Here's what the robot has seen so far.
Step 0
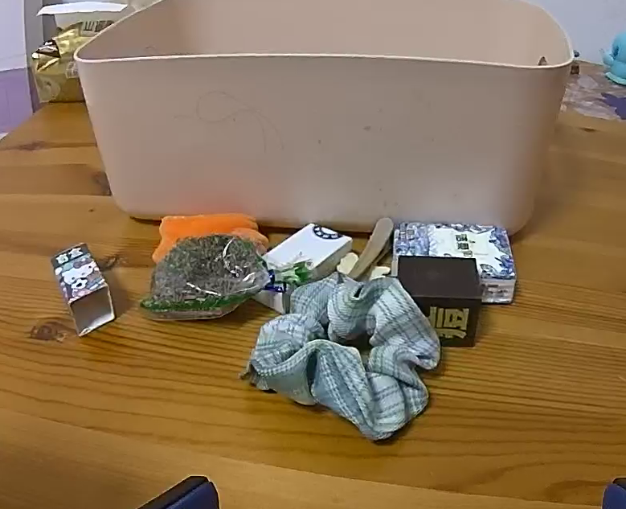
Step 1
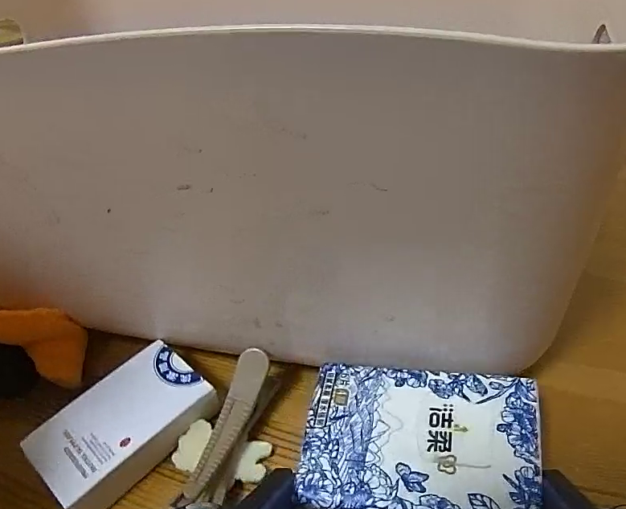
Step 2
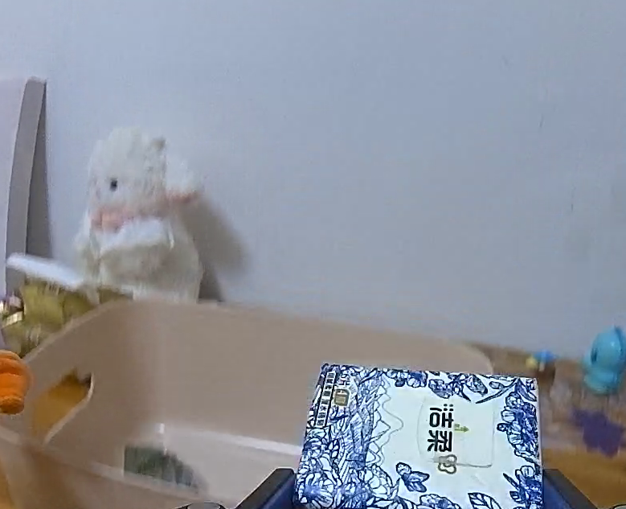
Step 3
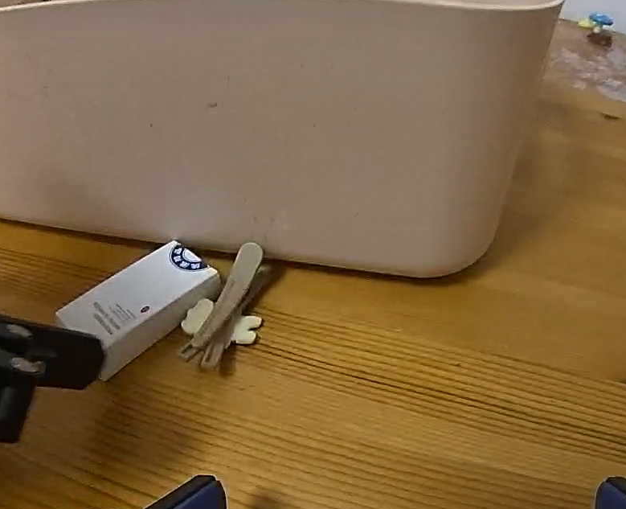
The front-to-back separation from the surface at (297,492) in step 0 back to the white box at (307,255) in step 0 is 10 centimeters.
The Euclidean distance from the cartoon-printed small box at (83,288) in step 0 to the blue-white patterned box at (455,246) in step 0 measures 19 centimeters.
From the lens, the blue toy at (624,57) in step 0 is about 57 centimeters away.
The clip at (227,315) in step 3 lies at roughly 21 centimeters from the camera.
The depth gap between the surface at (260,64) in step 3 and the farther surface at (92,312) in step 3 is 3 centimeters.
